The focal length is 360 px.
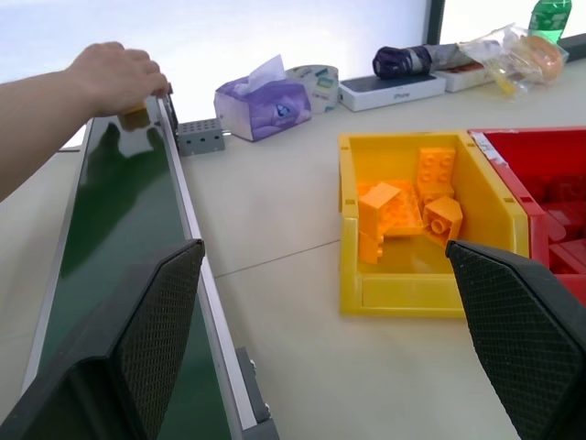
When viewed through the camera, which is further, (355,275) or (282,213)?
(282,213)

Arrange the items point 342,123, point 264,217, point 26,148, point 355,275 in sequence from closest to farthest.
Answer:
point 355,275, point 26,148, point 264,217, point 342,123

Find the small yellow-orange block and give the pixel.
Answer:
(135, 110)

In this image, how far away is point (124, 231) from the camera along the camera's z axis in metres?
0.248

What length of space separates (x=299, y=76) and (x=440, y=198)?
352mm

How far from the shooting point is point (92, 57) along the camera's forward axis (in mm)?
356

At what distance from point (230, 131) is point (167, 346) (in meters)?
0.494

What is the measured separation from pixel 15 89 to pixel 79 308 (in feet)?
0.657

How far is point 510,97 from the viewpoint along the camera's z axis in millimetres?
573

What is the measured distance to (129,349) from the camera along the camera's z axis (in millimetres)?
61

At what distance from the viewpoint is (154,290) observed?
71mm

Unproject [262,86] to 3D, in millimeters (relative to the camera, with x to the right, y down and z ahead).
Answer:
(-45, -194, 517)

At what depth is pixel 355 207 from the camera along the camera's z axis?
24.4 cm

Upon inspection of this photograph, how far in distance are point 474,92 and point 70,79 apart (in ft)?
1.934

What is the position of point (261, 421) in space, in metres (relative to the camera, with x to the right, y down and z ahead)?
(-0.013, 0.079, 0.141)

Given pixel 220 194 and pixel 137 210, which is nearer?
pixel 137 210

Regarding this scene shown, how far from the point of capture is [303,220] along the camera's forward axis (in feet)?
1.175

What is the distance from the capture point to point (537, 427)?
0.065 meters
